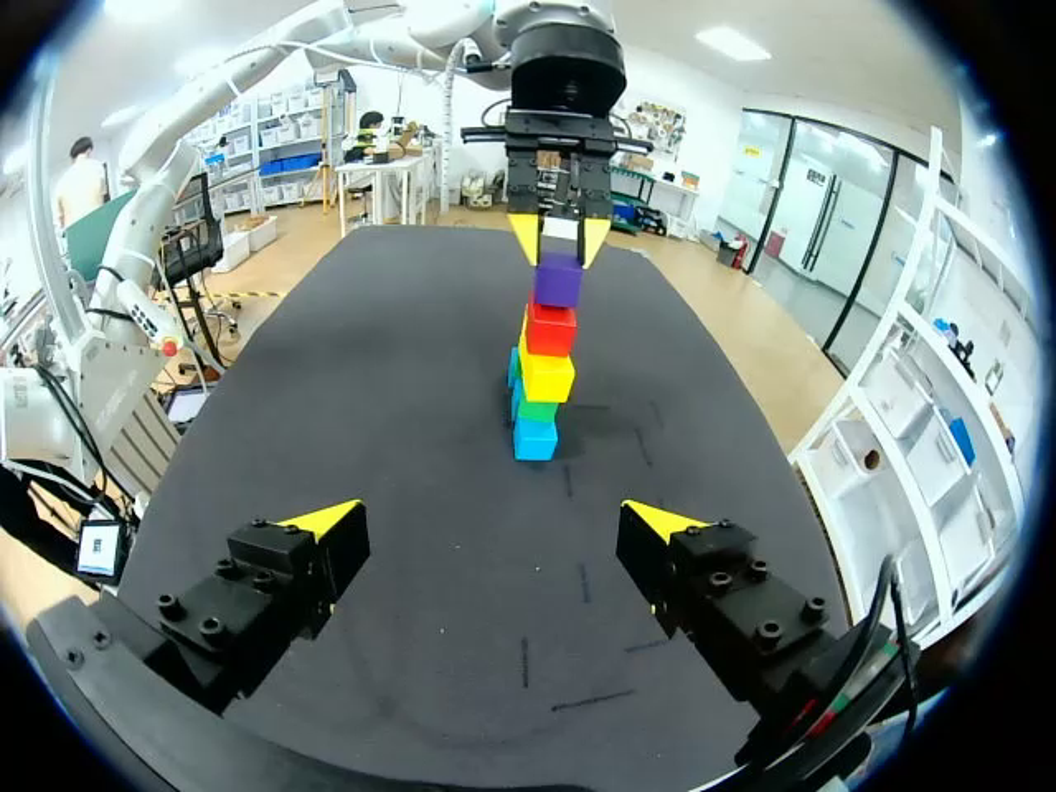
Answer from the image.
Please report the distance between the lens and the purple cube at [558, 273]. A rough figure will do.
about 22 cm
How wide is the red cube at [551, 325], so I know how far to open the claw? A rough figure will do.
about 3 cm
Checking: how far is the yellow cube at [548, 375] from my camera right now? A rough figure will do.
about 25 cm
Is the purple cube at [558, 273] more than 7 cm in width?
no
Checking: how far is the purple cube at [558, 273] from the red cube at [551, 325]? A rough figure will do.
about 4 cm
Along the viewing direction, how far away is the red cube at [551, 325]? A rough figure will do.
about 24 cm
